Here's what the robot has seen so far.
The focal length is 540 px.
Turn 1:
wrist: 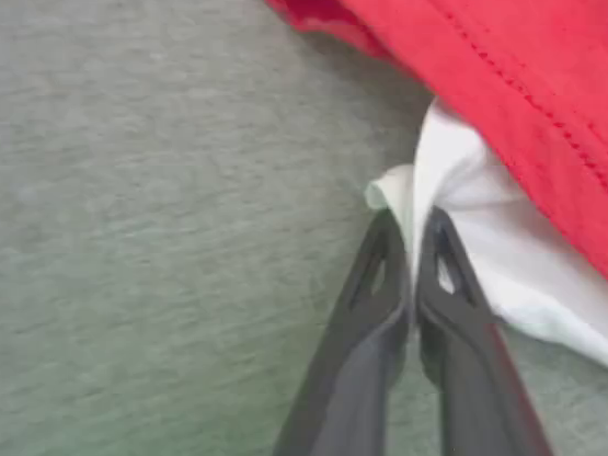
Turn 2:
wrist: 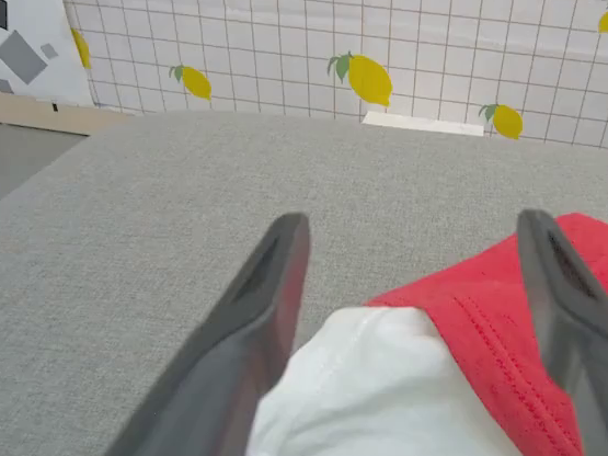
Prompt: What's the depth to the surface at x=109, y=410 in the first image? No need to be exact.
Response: 4 in.

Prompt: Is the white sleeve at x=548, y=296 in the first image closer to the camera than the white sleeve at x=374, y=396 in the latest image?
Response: Yes.

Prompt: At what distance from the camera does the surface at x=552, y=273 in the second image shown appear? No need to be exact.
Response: 3 in.

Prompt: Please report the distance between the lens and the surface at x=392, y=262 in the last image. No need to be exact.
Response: 11 in.

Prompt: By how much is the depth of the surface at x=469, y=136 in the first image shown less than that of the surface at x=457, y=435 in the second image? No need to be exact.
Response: 4 in.

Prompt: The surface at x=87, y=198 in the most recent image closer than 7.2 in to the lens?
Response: No.

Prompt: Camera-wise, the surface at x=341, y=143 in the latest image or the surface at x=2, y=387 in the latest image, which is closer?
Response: The surface at x=2, y=387 in the latest image.

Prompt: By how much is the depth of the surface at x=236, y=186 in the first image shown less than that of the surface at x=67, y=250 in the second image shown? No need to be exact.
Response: 9 in.

